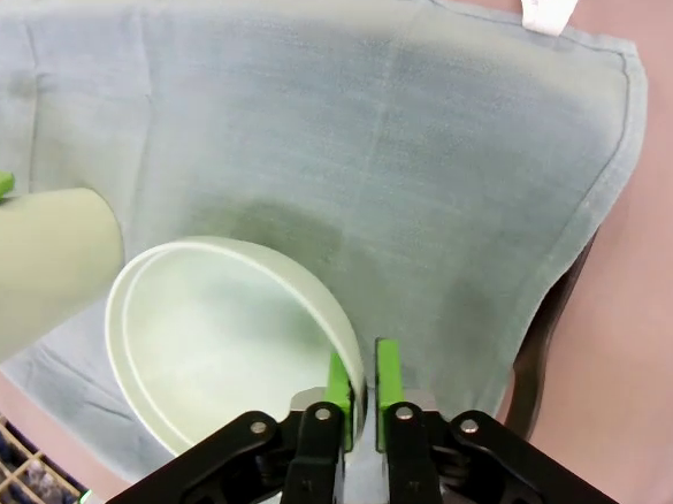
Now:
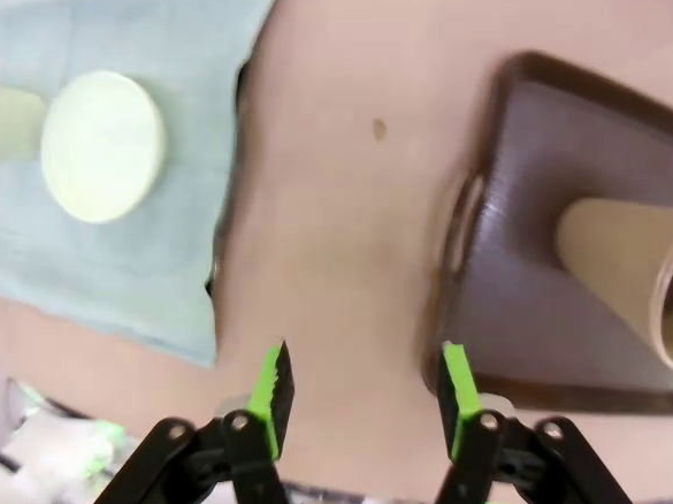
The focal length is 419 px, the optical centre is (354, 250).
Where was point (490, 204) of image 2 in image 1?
out of view
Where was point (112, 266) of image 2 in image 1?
hidden
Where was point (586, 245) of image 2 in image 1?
out of view
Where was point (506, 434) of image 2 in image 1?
on the gripper
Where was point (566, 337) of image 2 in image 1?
out of view
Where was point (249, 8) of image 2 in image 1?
[587, 162]
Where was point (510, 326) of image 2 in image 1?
out of view
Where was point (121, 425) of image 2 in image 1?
out of view
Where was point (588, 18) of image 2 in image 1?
out of view
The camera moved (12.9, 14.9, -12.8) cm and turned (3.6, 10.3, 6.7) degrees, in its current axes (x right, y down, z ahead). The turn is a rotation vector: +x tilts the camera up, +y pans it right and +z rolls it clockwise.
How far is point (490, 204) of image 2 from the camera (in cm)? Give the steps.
In image 1: out of view, so can't triangulate
Depth: about 31.4 cm
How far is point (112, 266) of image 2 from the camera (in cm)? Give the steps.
In image 1: hidden, so can't triangulate
Depth: about 33.6 cm
